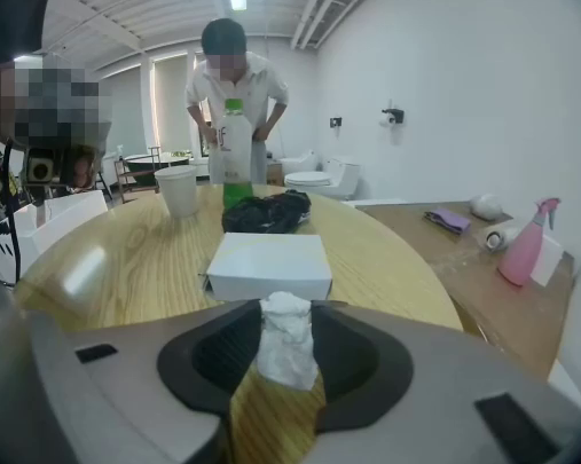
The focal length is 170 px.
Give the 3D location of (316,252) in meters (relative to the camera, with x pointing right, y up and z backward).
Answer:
(0.024, -0.019, -0.157)

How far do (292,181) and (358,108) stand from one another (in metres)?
1.099

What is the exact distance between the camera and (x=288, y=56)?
2167 mm

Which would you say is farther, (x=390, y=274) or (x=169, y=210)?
(x=169, y=210)

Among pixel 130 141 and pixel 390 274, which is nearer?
pixel 390 274

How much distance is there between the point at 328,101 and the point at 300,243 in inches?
110.16

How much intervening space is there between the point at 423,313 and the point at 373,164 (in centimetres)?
166.4

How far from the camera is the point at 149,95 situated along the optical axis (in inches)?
82.11

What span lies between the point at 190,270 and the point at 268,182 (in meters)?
2.236

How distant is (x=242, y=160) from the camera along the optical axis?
0.265 m

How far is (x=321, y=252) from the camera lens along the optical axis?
0.158m

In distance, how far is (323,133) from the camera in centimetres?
248.8

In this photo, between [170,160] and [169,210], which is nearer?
[169,210]

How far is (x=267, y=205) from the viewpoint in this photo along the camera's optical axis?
218 millimetres

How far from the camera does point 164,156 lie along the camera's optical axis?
108.92 inches

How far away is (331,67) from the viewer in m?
1.795

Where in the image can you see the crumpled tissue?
[287, 348]

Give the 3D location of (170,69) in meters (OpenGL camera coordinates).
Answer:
(-2.244, 2.967, -1.989)
